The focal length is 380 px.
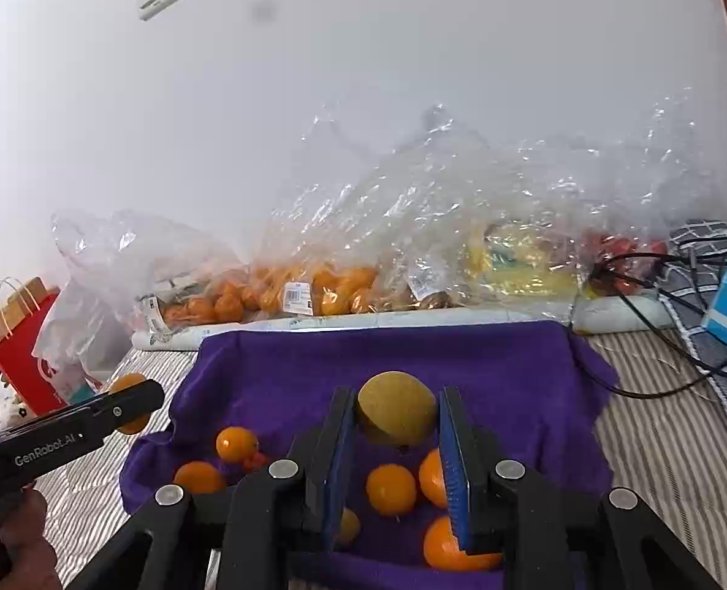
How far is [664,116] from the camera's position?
28.5 centimetres

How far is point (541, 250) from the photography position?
1.028 ft

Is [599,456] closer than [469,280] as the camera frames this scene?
Yes

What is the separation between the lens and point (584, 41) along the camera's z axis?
30.8 cm

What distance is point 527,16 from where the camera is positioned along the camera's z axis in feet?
1.02

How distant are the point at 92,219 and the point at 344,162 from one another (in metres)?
0.29

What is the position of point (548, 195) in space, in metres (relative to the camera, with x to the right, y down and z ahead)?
(0.179, -0.099, 0.327)

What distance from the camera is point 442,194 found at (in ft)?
1.26

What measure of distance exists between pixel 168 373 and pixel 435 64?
0.50m

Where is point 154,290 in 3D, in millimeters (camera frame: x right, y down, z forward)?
(-285, -8, 458)

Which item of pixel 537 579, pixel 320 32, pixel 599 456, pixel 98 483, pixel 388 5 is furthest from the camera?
pixel 320 32

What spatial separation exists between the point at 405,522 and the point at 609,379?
0.18m

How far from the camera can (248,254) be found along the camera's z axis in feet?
1.78

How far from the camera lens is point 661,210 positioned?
0.33 metres

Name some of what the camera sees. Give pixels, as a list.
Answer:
- small red fruit (256, 461)

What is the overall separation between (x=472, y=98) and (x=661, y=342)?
329 millimetres

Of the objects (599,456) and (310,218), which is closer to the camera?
(599,456)

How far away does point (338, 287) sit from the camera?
0.43 meters
